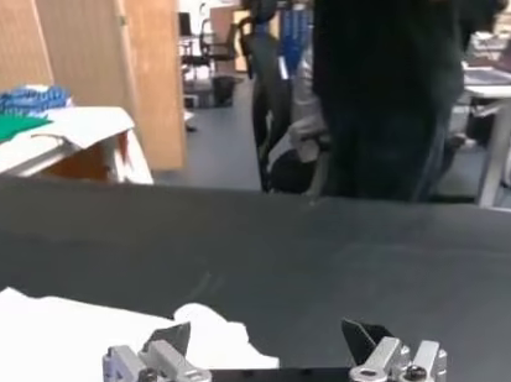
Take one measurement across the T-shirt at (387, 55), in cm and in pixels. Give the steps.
Physical span ≈ 31.6 cm
Edges: (316, 55), (460, 55)
Apparent span = 460 − 316 = 144 px
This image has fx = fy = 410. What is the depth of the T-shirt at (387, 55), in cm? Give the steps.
Distance from the camera = focal length × physical span ÷ apparent span = 410 × 31.6 ÷ 144 = 90.0 cm
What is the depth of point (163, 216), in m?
0.564
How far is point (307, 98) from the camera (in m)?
1.574
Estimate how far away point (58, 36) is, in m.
2.148
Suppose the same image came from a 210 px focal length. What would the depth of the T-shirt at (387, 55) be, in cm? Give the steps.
Distance from the camera = focal length × physical span ÷ apparent span = 210 × 31.6 ÷ 144 = 46.1 cm
